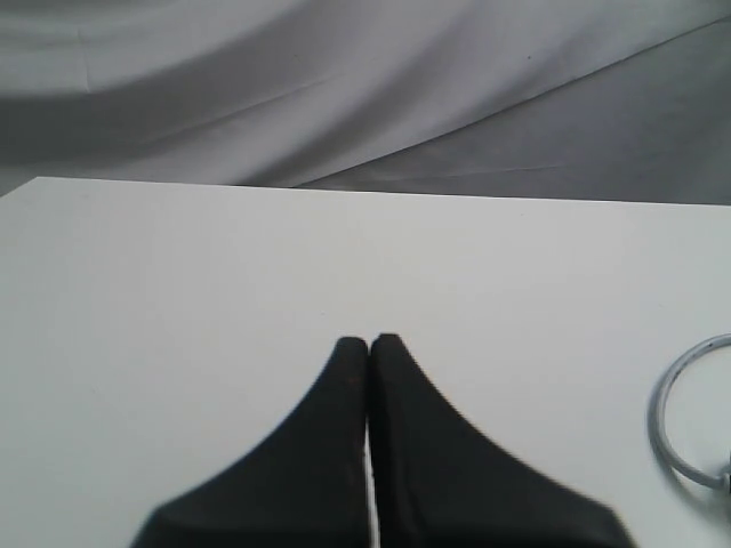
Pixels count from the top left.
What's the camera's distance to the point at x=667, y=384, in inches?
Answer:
14.9 inches
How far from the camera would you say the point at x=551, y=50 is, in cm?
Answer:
109.7 centimeters
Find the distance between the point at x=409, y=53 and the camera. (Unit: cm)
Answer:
108.3 centimeters
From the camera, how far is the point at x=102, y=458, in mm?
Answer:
346 millimeters
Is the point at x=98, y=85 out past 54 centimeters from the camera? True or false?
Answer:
True
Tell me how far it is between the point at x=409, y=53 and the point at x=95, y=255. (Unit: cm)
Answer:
73.2 centimeters
